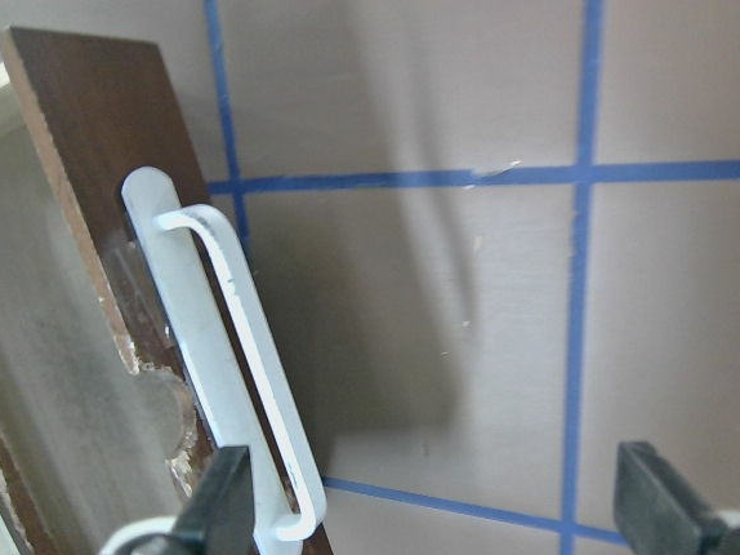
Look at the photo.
Operator: To grasp the long white bar handle at 163,222, what opening width is needed?
Robot: Measured across, the long white bar handle at 163,222 comes to 4.0 centimeters.
Operator: What is the length of the long white bar handle at 163,222 at its widest or tallest, whichever is longer?
Robot: The overall length of the long white bar handle at 163,222 works out to 18.0 centimeters.
